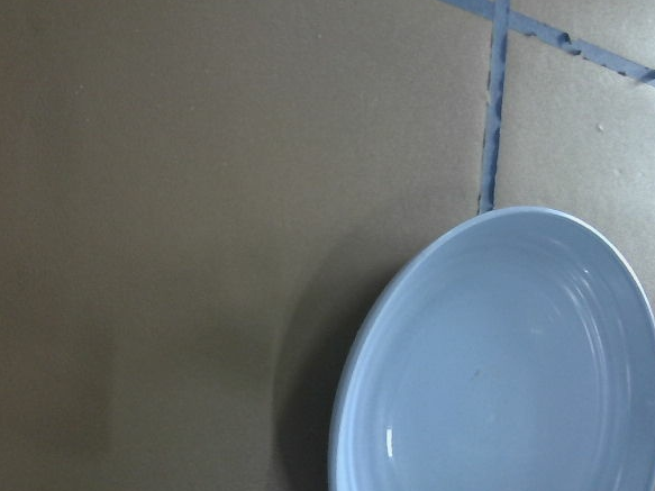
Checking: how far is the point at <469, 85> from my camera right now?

25.5 cm

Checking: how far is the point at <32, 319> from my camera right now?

16.9 cm

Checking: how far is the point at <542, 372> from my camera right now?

26.9 cm

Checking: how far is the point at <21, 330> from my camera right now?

16.8 cm

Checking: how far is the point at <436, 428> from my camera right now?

23.7 cm

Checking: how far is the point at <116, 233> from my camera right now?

18.2 cm

